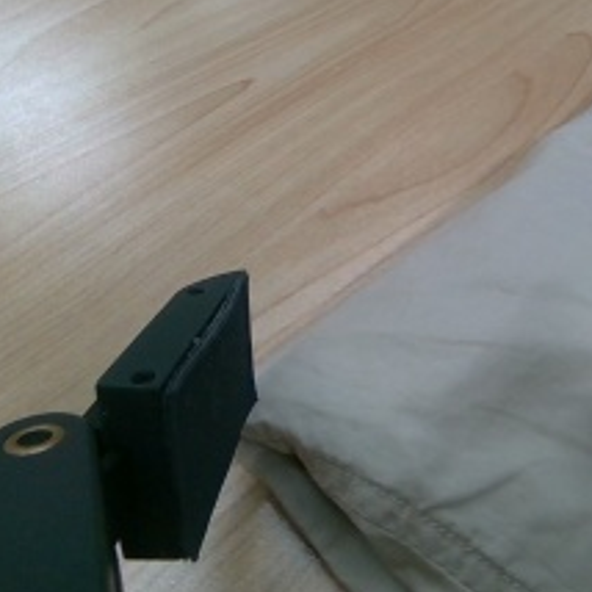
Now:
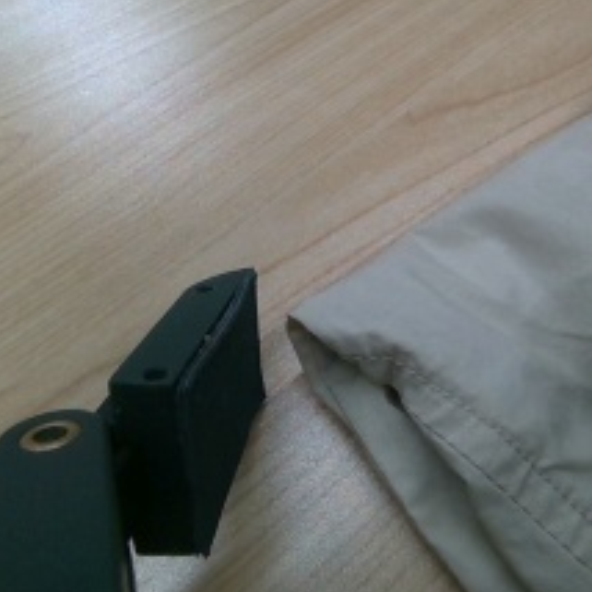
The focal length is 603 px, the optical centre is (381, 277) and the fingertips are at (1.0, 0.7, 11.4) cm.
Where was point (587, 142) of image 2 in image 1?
[480, 222]
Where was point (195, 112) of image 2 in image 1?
[134, 210]
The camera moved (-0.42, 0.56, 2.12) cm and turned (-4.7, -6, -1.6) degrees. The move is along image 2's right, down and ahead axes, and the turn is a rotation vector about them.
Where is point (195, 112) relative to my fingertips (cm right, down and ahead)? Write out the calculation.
Same point in image 1: (134, 210)
Lens distortion: small
With the camera's turn undone = (134, 210) rotated by (4.7, 6, 1.6) degrees = (205, 157)
Disparity in y = 157 - 112 = 45 px
Pixels from centre = 157 - 277 = -120 px
Depth = (focal length * move down - pixels from centre * move ahead) / disparity = (603 * 0.56 - (-120) * 2.12) / 45 = (337.68 - (-254.4)) / 45 = 592.08 / 45 = 13.2 cm
Right of the camera = (x - centre x) * depth / focal length = (195 - 381) * 13.2 / 603 = -4.1 cm
Down from the camera = (y - centre y) * depth / focal length = (112 - 277) * 13.2 / 603 = -3.6 cm
From the fingertips = (right, down, depth) - fingertips = (-4.1, -3.6, 13.2) - (1.0, 0.7, 11.4) = (-5.1, -4.3, 1.8) cm
Would closing now pinch that exact spot? no
